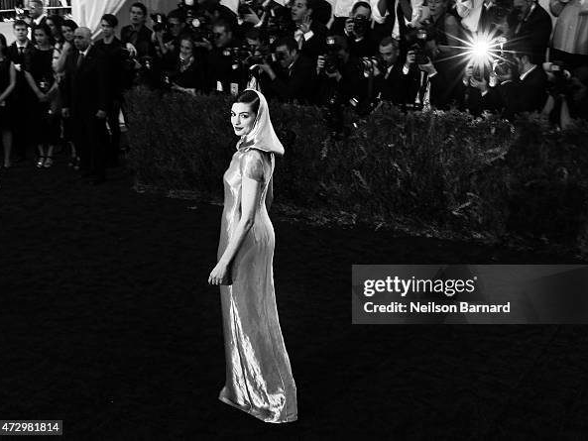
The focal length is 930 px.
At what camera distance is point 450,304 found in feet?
26.1

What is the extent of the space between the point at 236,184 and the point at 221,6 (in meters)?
9.80

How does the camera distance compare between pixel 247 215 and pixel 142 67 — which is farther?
pixel 142 67

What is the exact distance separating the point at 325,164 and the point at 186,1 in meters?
5.10

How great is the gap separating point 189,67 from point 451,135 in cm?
445

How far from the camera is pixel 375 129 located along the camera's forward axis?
10.3 meters

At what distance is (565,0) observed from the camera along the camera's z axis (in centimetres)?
1119

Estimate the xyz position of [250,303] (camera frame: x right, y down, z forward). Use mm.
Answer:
(-251, 478, 5349)

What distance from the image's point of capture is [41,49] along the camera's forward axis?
15.0 meters

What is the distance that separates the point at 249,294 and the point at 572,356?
2678 mm

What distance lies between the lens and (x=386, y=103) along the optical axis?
10.3m

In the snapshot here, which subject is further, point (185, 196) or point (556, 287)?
point (185, 196)

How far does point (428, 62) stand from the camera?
10.8m

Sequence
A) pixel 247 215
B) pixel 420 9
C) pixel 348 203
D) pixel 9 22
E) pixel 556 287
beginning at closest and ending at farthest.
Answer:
pixel 247 215
pixel 556 287
pixel 348 203
pixel 420 9
pixel 9 22

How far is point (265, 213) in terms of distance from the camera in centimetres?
532

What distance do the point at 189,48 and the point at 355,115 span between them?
3.26 m

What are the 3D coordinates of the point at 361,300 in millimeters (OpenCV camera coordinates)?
(579, 690, 7998)

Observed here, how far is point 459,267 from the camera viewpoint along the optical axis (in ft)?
29.3

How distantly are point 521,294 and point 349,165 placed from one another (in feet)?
10.1

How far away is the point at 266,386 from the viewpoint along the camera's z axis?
5446 millimetres

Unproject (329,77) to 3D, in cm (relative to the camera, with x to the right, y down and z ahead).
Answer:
(42, -170, 1108)

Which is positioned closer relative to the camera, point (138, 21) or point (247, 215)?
point (247, 215)

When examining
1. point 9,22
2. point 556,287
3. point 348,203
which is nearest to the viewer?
point 556,287
